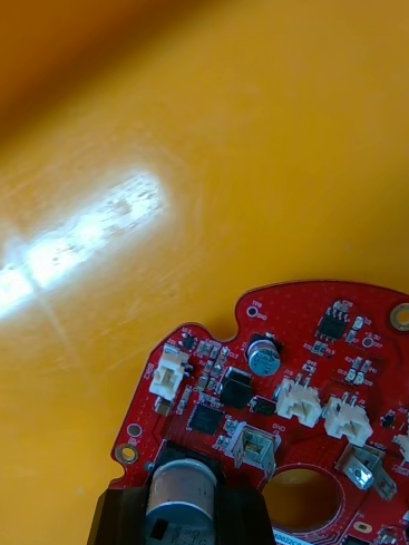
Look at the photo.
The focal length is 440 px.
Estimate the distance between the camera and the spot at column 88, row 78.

Measured from the camera, the spot at column 88, row 78 is 11 cm away.

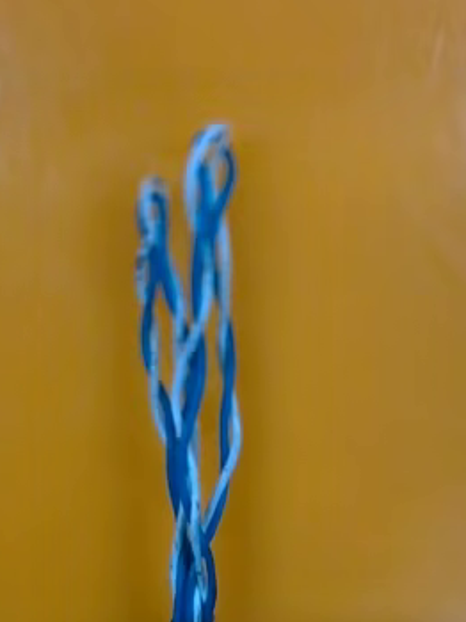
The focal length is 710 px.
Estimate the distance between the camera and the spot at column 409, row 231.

Measured from the camera, the spot at column 409, row 231 is 10 cm away.

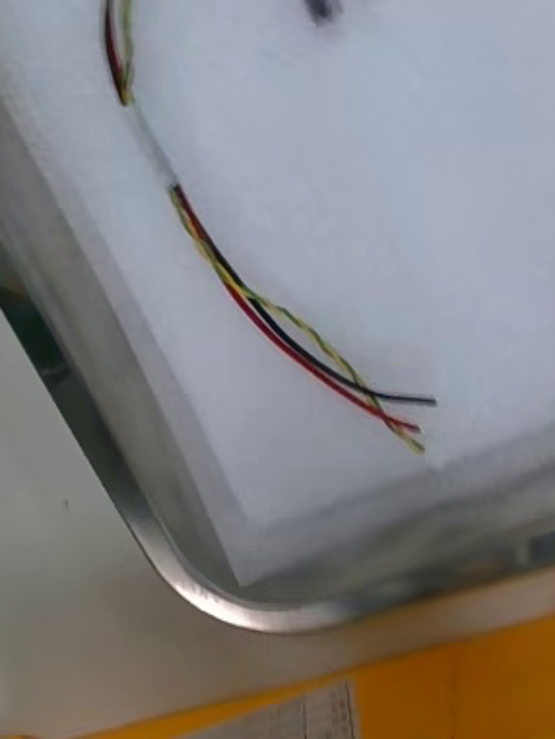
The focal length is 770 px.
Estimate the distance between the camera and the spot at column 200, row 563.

Measured from the camera, the spot at column 200, row 563 is 22 cm away.

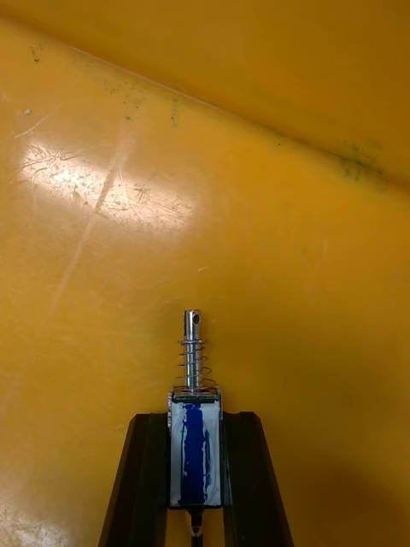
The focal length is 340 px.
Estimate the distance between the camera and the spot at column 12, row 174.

Measured from the camera, the spot at column 12, row 174 is 11 cm away.

